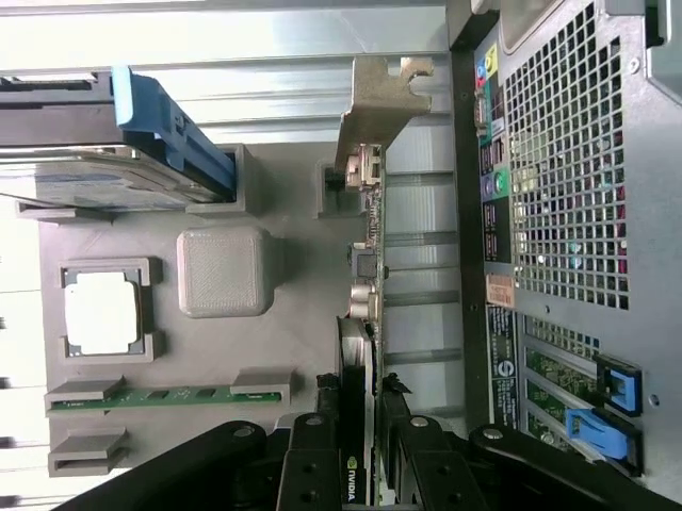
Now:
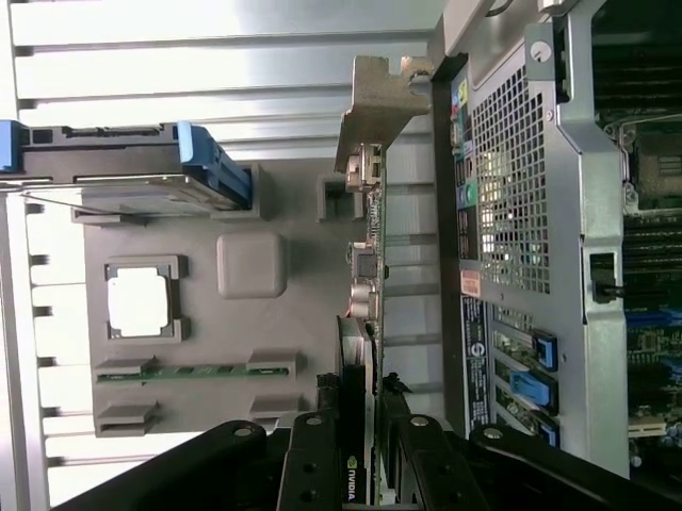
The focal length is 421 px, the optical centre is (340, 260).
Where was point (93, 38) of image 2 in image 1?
[48, 0]
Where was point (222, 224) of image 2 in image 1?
[200, 219]
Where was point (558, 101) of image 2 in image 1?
[649, 44]
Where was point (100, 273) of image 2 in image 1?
[56, 278]
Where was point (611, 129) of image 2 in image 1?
hidden
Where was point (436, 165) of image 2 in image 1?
[456, 150]
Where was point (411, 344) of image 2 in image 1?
[426, 361]
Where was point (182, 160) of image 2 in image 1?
[119, 121]
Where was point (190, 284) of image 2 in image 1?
[164, 292]
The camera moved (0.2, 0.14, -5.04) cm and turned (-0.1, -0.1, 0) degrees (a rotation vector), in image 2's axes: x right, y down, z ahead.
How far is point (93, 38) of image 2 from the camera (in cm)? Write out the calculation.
Match in image 1: (48, 0)
Lens distortion: small
Without the rotation = (48, 0) rotated by (0.1, 0.1, 0) degrees = (49, -1)
Shift in x = 49 - 93 = -44 px
Pixels from centre = 49 - 340 = -291 px
Depth = (focal length * move right - pixels from centre * move ahead) / shift = (421 * 0.2 - (-291) * (-5.04)) / (-44) = (84.2 - 1466.64) / (-44) = -1382.44 / (-44) = 31.4 cm
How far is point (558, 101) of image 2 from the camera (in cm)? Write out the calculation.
Match in image 1: (649, 44)
Lens distortion: small
Without the rotation = (649, 44) rotated by (0.1, 0.1, 0) degrees = (650, 43)
Shift in x = 650 - 558 = 92 px
Pixels from centre = 650 - 340 = 310 px
Depth = (focal length * move right - pixels from centre * move ahead) / shift = (421 * 0.2 - 310 * (-5.04)) / 92 = (84.2 - (-1562.4)) / 92 = 1646.6 / 92 = 17.9 cm
